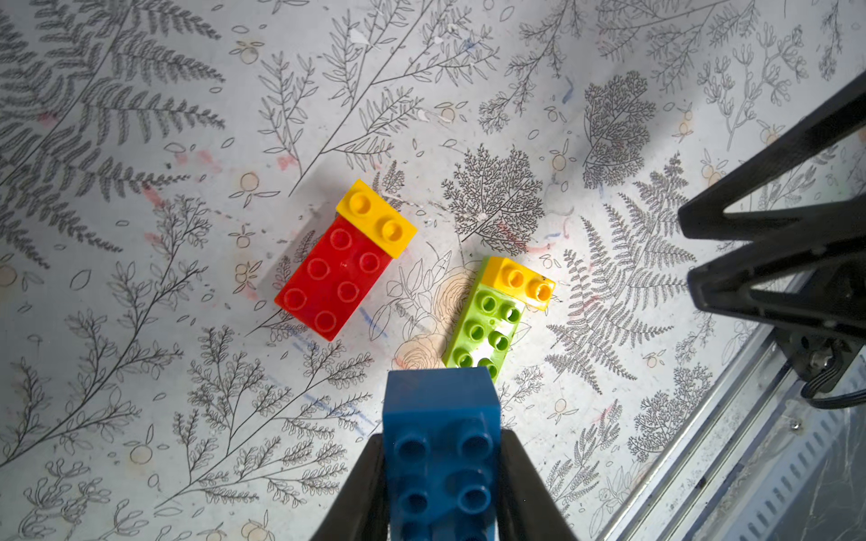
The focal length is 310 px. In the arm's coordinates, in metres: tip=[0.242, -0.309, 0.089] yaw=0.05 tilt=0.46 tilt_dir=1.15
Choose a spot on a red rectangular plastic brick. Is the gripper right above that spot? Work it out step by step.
Red rectangular plastic brick: pixel (344, 265)
Where the gripper would land: (439, 444)
Gap right in the image ≈ -0.033 m
Gap up in the image ≈ 0.051 m
Image right, in the arm's axes = (cos(yaw), sin(yaw)) = (cos(0.05), sin(0.05)) = (0.999, 0.050)
Image up, in the arm's axes = (-sin(yaw), cos(yaw)) = (-0.050, 0.999)
Move = gap right * image right + gap up * image up = -0.033 * (0.999, 0.050) + 0.051 * (-0.050, 0.999) = (-0.036, 0.049) m
New position = tip + move = (0.242, -0.309) + (-0.036, 0.049) = (0.206, -0.260) m
Distance to move = sqrt((-0.036)^2 + 0.049^2) = 0.061 m
Lined up (within 0.02 m)? 0.061 >= 0.02, so no
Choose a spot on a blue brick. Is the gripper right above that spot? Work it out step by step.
Blue brick: pixel (440, 410)
Where the gripper would land: (439, 444)
Gap right in the image ≈ -0.003 m
Gap up in the image ≈ 0.018 m
Image right, in the arm's axes = (cos(yaw), sin(yaw)) = (cos(0.05), sin(0.05)) = (0.999, 0.050)
Image up, in the arm's axes = (-sin(yaw), cos(yaw)) = (-0.050, 0.999)
Move = gap right * image right + gap up * image up = -0.003 * (0.999, 0.050) + 0.018 * (-0.050, 0.999) = (-0.004, 0.018) m
New position = tip + move = (0.242, -0.309) + (-0.004, 0.018) = (0.238, -0.291) m
Distance to move = sqrt((-0.004)^2 + 0.018^2) = 0.018 m
Lined up (within 0.02 m)? 0.018 < 0.02, so yes
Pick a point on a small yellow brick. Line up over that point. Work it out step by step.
Small yellow brick: pixel (362, 207)
Where the gripper would land: (439, 444)
Gap right in the image ≈ -0.022 m
Gap up in the image ≈ 0.073 m
Image right, in the arm's axes = (cos(yaw), sin(yaw)) = (cos(0.05), sin(0.05)) = (0.999, 0.050)
Image up, in the arm's axes = (-sin(yaw), cos(yaw)) = (-0.050, 0.999)
Move = gap right * image right + gap up * image up = -0.022 * (0.999, 0.050) + 0.073 * (-0.050, 0.999) = (-0.026, 0.072) m
New position = tip + move = (0.242, -0.309) + (-0.026, 0.072) = (0.216, -0.237) m
Distance to move = sqrt((-0.026)^2 + 0.072^2) = 0.077 m
Lined up to begin with (within 0.02 m)? 0.077 >= 0.02, so no
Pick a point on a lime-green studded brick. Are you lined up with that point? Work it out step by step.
Lime-green studded brick: pixel (491, 314)
Where the gripper would land: (439, 444)
Gap right in the image ≈ 0.046 m
Gap up in the image ≈ 0.023 m
Image right, in the arm's axes = (cos(yaw), sin(yaw)) = (cos(0.05), sin(0.05)) = (0.999, 0.050)
Image up, in the arm's axes = (-sin(yaw), cos(yaw)) = (-0.050, 0.999)
Move = gap right * image right + gap up * image up = 0.046 * (0.999, 0.050) + 0.023 * (-0.050, 0.999) = (0.045, 0.025) m
New position = tip + move = (0.242, -0.309) + (0.045, 0.025) = (0.287, -0.284) m
Distance to move = sqrt(0.045^2 + 0.025^2) = 0.051 m
Lined up (within 0.02 m)? 0.051 >= 0.02, so no
